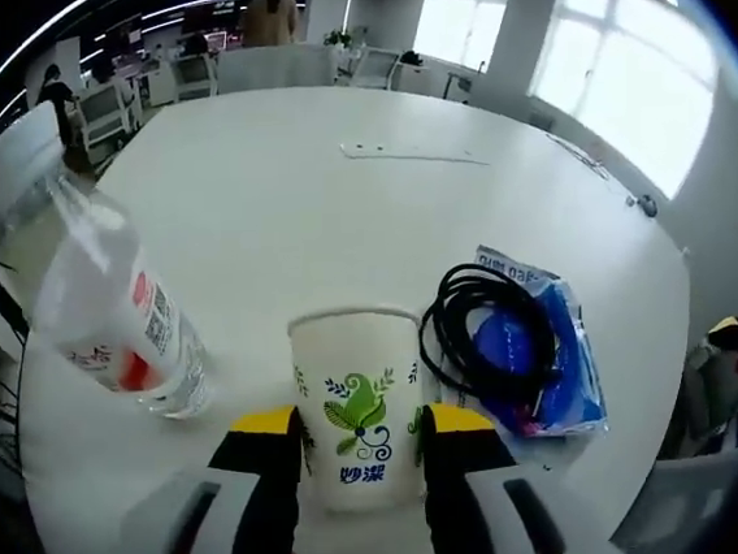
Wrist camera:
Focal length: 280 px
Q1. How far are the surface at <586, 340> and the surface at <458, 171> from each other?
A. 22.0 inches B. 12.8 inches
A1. B. 12.8 inches

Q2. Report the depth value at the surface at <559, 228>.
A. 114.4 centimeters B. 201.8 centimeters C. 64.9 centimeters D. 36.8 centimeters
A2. D. 36.8 centimeters

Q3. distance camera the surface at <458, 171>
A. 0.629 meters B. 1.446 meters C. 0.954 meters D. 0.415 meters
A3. D. 0.415 meters

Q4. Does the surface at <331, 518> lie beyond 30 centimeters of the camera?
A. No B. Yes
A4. A. No

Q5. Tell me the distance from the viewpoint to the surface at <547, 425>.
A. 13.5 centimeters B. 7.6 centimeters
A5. A. 13.5 centimeters

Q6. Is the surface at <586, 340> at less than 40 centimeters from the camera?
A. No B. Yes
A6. B. Yes

